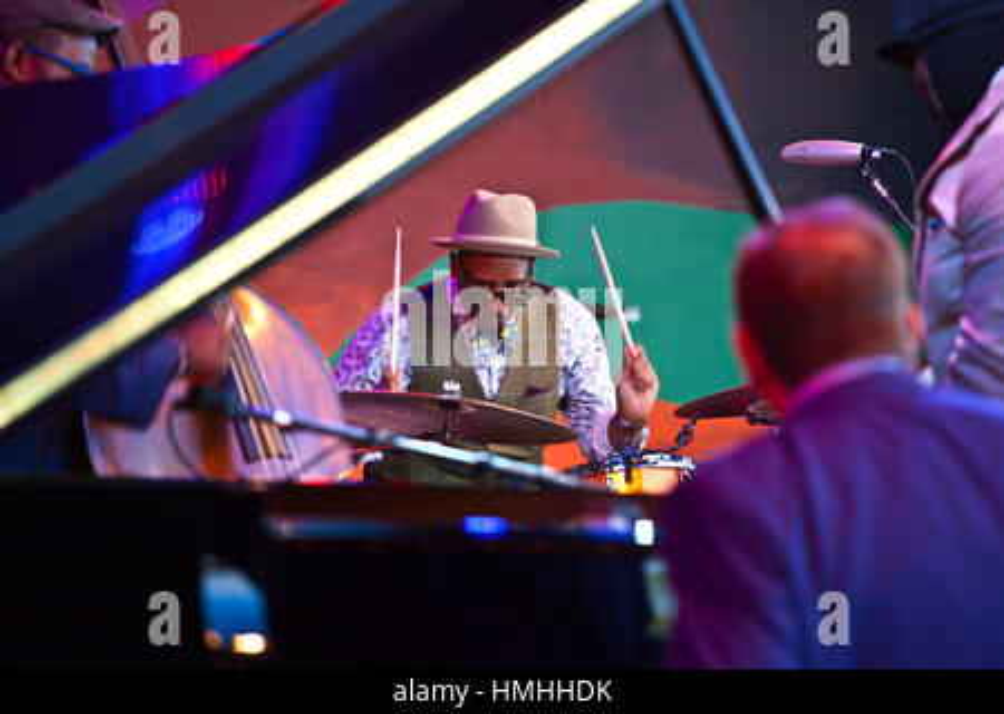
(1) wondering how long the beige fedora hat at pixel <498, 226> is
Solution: 0.29 meters.
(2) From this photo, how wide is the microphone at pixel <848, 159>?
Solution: 0.05 meters.
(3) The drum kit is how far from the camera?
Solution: 3.67 meters.
